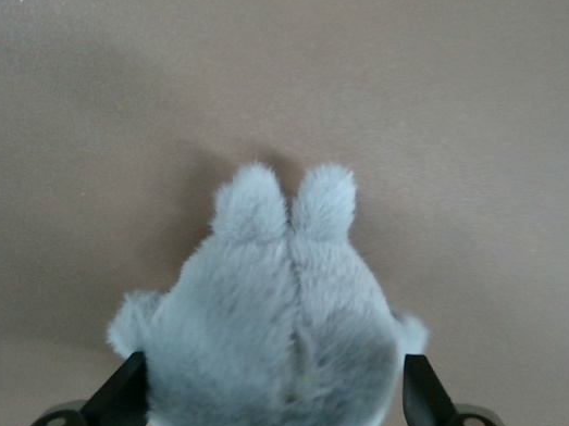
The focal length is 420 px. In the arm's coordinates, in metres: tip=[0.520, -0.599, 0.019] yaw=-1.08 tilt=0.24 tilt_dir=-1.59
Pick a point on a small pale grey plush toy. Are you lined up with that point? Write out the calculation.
Small pale grey plush toy: pixel (274, 345)
Going straight down, the gripper lands at: (279, 378)
Gap right in the picture ≈ -0.005 m
Gap up in the picture ≈ 0.030 m
Picture right, in the arm's axes = (cos(yaw), sin(yaw)) = (cos(-1.08), sin(-1.08)) = (0.471, -0.882)
Picture up, in the arm's axes = (-sin(yaw), cos(yaw)) = (0.882, 0.471)
Move = gap right * picture right + gap up * picture up = -0.005 * (0.471, -0.882) + 0.030 * (0.882, 0.471) = (0.024, 0.019) m
Goal = tip + move = (0.520, -0.599) + (0.024, 0.019) = (0.544, -0.580) m
Distance to move = sqrt(0.024^2 + 0.019^2) = 0.031 m
Lined up (within 0.02 m)? 0.031 >= 0.02, so no
